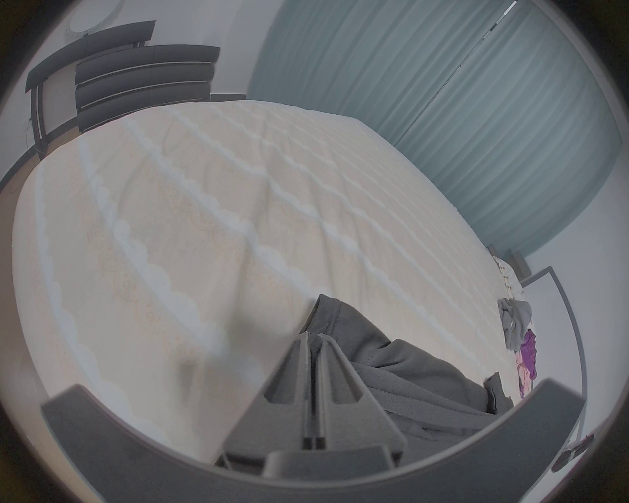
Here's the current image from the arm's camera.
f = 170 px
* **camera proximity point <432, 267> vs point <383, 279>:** Point <383, 279>
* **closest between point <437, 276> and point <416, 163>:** Point <437, 276>
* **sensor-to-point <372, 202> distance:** 0.284 m
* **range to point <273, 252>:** 0.144 m
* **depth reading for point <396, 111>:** 1.024 m
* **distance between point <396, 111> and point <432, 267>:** 1.439 m
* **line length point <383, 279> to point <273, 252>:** 0.131 m
